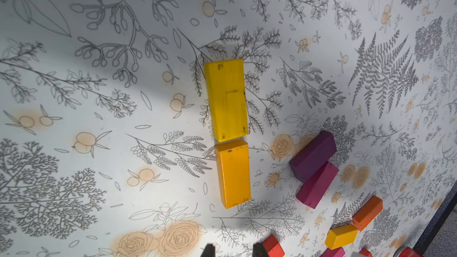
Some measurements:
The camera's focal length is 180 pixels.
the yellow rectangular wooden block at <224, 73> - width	1.2 inches
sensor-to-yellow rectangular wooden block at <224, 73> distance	5.4 inches
